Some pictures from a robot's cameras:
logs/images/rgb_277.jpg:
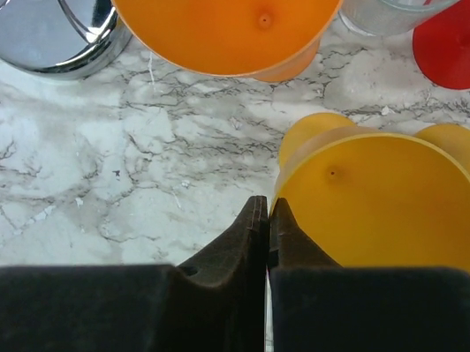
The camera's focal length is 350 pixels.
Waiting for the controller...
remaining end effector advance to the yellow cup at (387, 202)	0.016 meters
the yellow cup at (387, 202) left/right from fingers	Right 0.059 meters
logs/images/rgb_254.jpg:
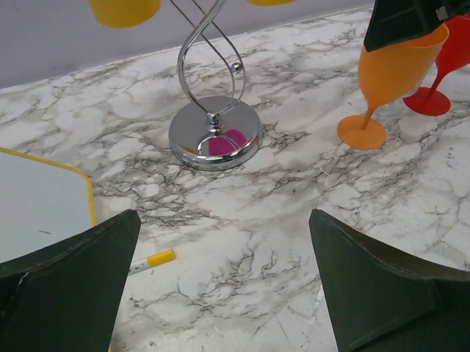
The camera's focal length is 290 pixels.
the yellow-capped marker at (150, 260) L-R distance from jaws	Left 0.095 meters
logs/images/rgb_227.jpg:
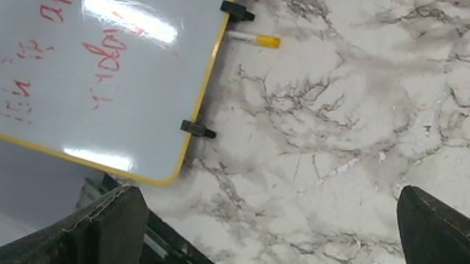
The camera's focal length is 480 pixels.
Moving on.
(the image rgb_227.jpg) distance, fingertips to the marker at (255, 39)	0.424 meters
